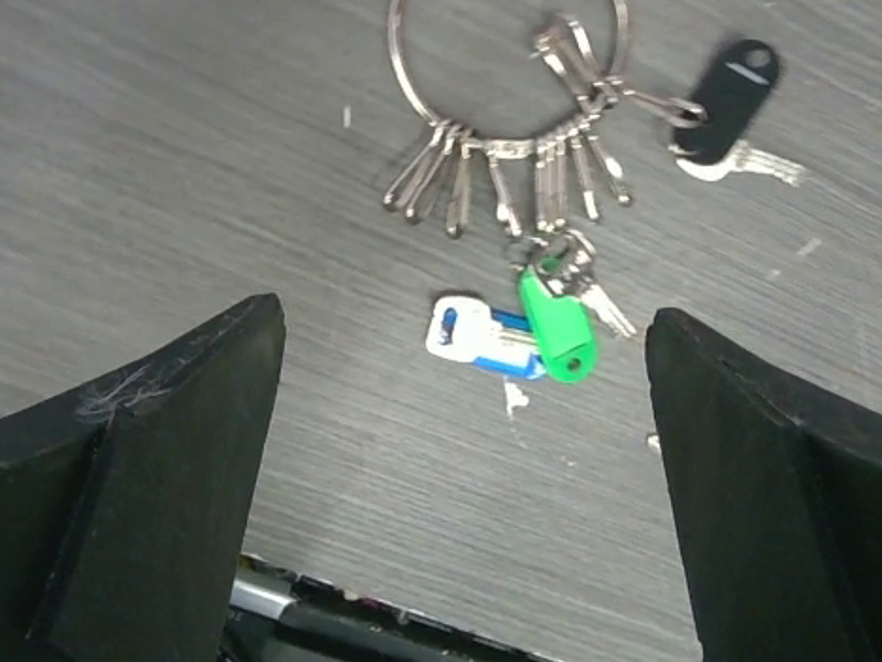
Starting at the black tag near (x=739, y=80) in the picture, which horizontal direction leads toward the green tag near (x=558, y=319), left or right?
[a] right [b] left
=> [b]
With a barrier placed midway between the green tag near (x=558, y=319) and the black tag near (x=739, y=80), which side of it in the image, right or left, would the arm reach to grab the green tag near (x=558, y=319)?
[a] left [b] right
=> [a]
Treating the picture as a map oriented with north at the top, which is further south: the black tag near (x=739, y=80) or the green tag near (x=558, y=319)?
[a] the green tag [b] the black tag
=> [a]
